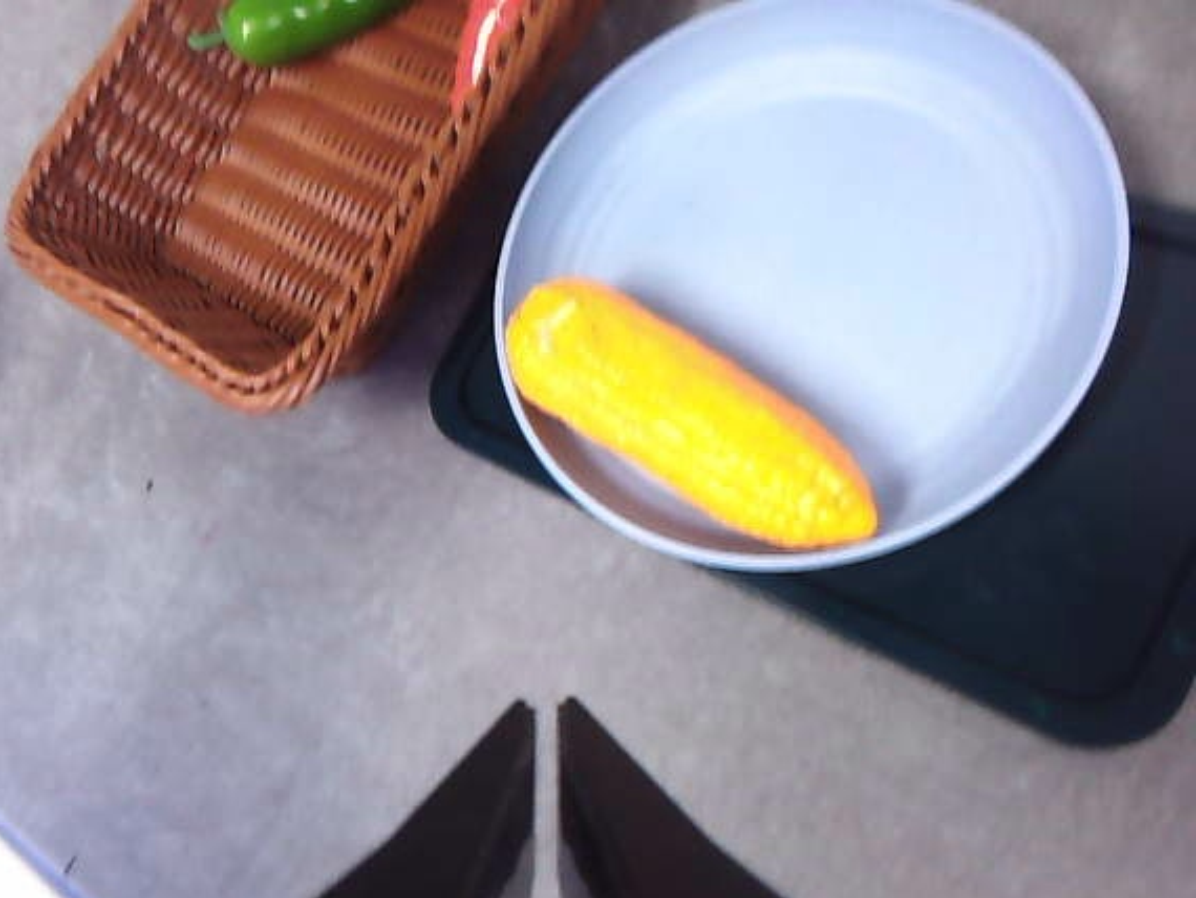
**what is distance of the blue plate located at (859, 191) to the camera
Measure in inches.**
Approx. 13.0 inches.

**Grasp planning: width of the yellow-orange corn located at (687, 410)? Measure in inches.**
Approx. 1.7 inches.

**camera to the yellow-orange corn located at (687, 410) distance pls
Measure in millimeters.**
Approx. 291 millimeters.

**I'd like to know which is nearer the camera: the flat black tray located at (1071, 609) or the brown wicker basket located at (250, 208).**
The flat black tray.

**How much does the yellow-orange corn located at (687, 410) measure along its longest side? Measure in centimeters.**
Approx. 13.5 centimeters.

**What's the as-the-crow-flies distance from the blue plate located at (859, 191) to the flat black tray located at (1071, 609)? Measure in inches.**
Approx. 6.1 inches.

